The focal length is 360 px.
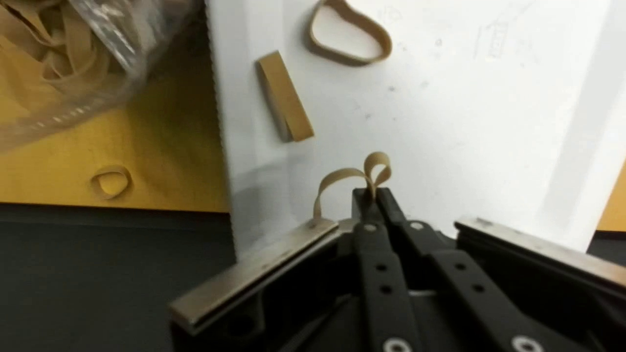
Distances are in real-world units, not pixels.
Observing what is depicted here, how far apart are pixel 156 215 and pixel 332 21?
0.35 meters

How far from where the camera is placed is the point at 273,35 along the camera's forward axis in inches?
8.30

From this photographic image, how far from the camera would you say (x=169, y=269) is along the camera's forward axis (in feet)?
1.37

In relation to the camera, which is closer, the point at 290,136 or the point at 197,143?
the point at 290,136

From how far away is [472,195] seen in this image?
260mm

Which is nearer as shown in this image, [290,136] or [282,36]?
[282,36]

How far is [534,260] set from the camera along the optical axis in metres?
0.11

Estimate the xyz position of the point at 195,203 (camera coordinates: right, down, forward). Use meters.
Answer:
(-0.143, 0.034, 0.439)

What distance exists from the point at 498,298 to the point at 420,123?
0.17m

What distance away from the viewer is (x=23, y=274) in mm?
405

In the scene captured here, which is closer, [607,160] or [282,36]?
[282,36]

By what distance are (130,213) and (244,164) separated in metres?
0.28

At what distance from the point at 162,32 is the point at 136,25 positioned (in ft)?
0.07

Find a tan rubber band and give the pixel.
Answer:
[343,172]

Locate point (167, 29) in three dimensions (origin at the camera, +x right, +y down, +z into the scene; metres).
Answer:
(-0.091, -0.093, 0.227)

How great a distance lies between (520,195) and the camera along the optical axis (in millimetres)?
260

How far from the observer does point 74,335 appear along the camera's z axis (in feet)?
1.18

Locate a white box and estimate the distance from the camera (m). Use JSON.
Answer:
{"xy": [464, 127], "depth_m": 0.238}

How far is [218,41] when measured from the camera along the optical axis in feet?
0.69
